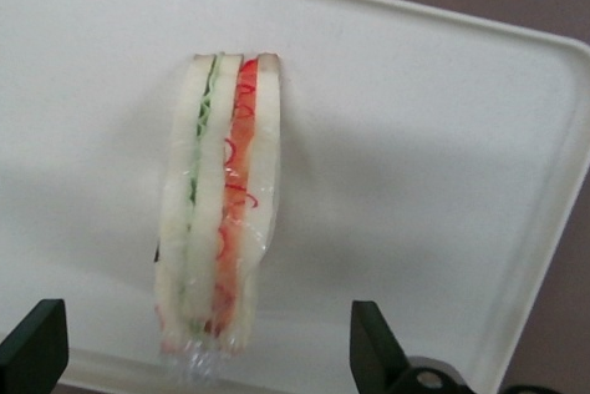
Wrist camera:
What's the distance from the claw tips to the tray at (x=9, y=71)? About 18.8 cm from the tray at (x=9, y=71).
How far is the sandwich at (x=218, y=227) from my fingertips? 4.4 cm from the fingertips.
